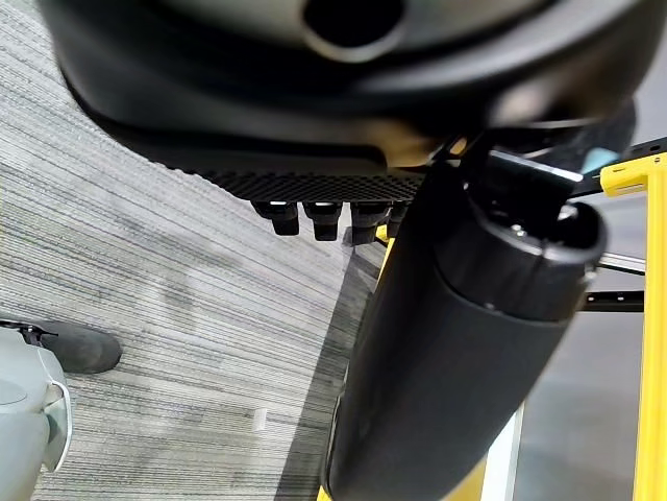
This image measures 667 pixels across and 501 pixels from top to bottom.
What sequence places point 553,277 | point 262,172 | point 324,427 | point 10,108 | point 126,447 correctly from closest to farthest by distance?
1. point 553,277
2. point 262,172
3. point 10,108
4. point 126,447
5. point 324,427

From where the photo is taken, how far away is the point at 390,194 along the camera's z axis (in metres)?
0.09

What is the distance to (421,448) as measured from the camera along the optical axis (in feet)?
0.28

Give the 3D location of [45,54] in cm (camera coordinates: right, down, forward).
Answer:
(-45.3, -31.3, 45.2)

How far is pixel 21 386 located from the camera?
237 millimetres

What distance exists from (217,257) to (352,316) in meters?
0.36

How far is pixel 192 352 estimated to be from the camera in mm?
569

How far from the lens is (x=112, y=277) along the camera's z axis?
0.50 metres

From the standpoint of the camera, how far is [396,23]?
1.75 inches

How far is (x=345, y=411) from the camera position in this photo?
9.3 cm

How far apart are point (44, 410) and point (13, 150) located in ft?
1.34

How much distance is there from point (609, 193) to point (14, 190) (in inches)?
31.77

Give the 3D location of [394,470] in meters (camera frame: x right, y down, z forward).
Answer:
(0.012, 0.058, 0.091)

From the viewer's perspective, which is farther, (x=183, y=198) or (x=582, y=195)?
(x=183, y=198)

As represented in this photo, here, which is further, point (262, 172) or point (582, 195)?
point (582, 195)

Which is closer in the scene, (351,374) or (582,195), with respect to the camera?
(351,374)

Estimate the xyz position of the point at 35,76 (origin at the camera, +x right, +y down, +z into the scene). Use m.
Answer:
(-0.459, -0.276, 0.446)

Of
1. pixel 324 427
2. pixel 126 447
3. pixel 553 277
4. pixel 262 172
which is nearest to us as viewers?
pixel 553 277

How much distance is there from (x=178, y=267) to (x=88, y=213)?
0.15 meters

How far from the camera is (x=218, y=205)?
599 mm

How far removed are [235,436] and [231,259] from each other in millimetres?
343

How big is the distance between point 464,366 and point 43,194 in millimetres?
620

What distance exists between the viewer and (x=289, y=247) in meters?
0.69
